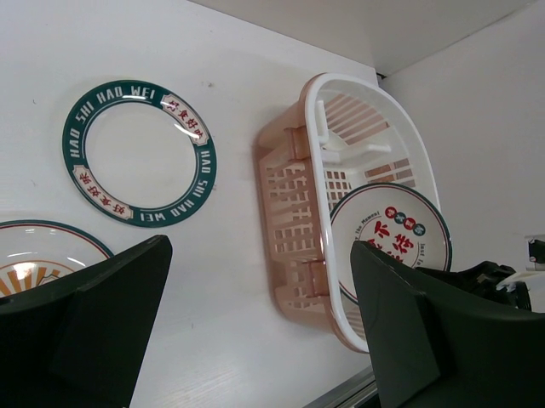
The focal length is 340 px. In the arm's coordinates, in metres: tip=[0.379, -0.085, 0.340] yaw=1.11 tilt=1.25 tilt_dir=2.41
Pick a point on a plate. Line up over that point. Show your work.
Plate: at (139, 152)
Spot straight below the gripper: (96, 277)
Offset right in the image ≈ 0.030 m
Offset up in the image ≈ 0.167 m
Image right, in the arm's axes = (cos(yaw), sin(yaw)) = (cos(1.11), sin(1.11)) = (0.445, 0.896)
Image up, in the arm's axes = (-sin(yaw), cos(yaw)) = (-0.896, 0.445)
Move = offset right × image right + offset up × image up = 0.030 × (0.445, 0.896) + 0.167 × (-0.896, 0.445) = (-0.136, 0.101) m
New position = tip + move = (0.379, -0.085) + (-0.136, 0.101) = (0.243, 0.016) m
Distance to move = √((-0.136)² + 0.101²) = 0.169 m
Lined up to begin with (within 0.02 m)? 0.169 ≥ 0.02, so no
